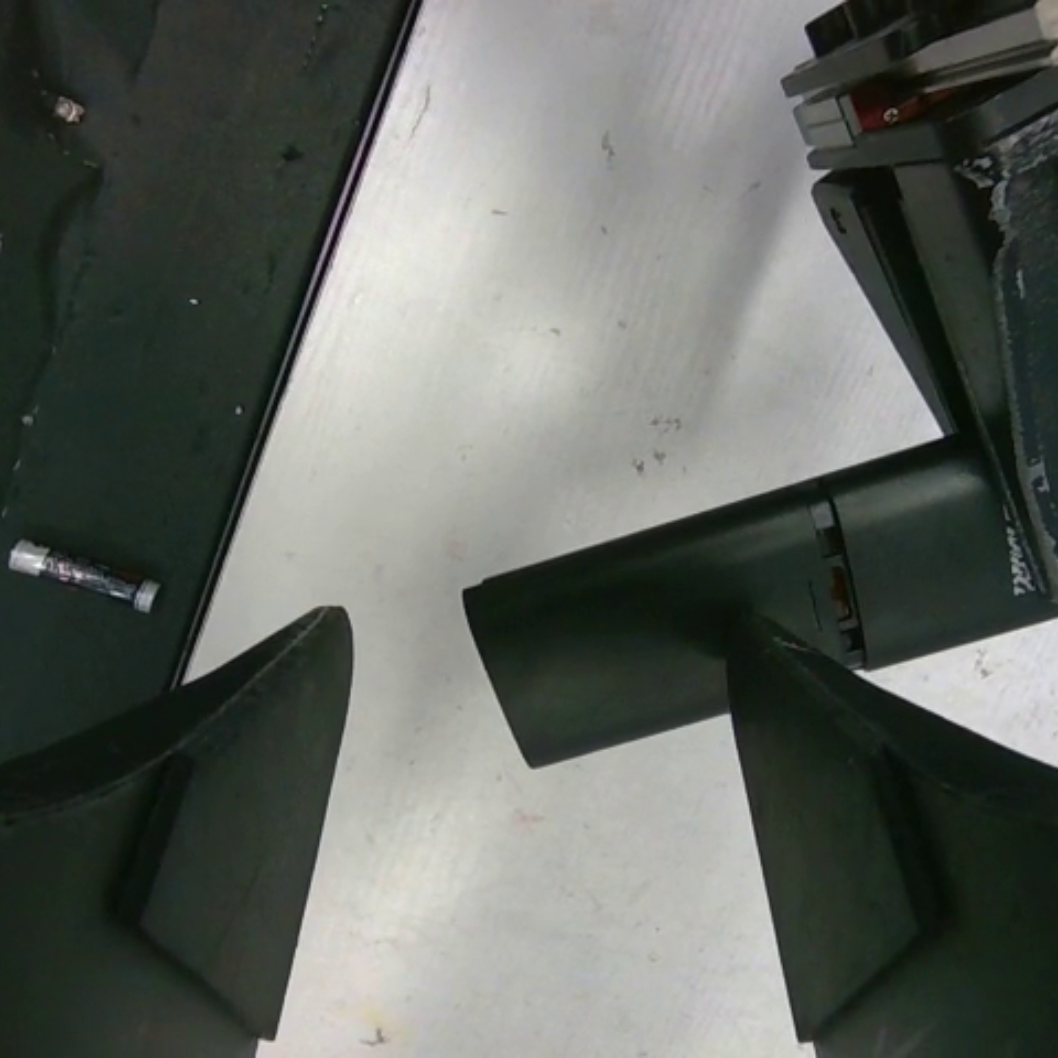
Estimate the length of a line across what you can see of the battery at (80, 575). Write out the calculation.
True size ~ 4.4 cm
Opposite edges: (12, 553), (155, 599)
Apparent size = sqrt((155 - 12)**2 + (599 - 553)**2) = 150 px
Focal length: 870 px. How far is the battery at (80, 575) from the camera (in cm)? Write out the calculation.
Distance = focal length * true size / apparent size = 870 * 4.4 / 150 = 25.5 cm
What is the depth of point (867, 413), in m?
0.29
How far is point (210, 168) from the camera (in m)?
0.25
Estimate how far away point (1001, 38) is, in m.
0.10
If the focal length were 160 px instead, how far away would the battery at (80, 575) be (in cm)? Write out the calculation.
Distance = focal length * true size / apparent size = 160 * 4.4 / 150 = 4.7 cm
